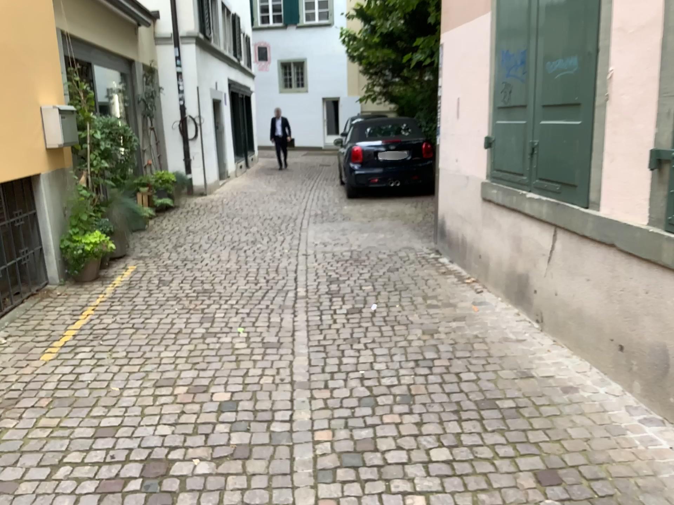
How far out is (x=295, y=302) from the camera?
4531 mm

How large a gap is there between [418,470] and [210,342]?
183cm

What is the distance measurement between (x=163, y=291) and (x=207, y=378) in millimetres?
1832

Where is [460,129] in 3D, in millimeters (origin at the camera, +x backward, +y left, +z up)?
(-4938, -1129, 1081)

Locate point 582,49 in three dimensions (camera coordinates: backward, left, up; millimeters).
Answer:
(-3113, -1378, 1116)

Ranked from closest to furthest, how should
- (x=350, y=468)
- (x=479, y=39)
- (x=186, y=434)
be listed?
(x=350, y=468), (x=186, y=434), (x=479, y=39)

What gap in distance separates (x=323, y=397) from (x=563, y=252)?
1690 mm

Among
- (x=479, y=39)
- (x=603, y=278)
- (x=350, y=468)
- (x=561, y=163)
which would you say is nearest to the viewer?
(x=350, y=468)

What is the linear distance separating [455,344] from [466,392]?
2.05 feet

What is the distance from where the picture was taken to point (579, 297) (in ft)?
10.7

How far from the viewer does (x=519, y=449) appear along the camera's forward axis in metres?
2.45

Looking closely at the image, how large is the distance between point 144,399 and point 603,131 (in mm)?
2784

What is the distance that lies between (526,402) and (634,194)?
1.15 meters

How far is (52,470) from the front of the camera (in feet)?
7.76

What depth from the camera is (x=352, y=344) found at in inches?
144

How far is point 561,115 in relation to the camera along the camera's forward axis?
3.37m

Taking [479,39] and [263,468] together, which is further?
[479,39]

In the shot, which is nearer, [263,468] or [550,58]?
[263,468]

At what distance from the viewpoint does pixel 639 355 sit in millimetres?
2725

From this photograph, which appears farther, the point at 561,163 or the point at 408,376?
the point at 561,163

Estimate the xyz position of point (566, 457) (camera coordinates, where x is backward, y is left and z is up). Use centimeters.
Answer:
(-238, -99, -86)

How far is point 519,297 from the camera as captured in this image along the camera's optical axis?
13.4 feet

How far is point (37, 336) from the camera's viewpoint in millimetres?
3799
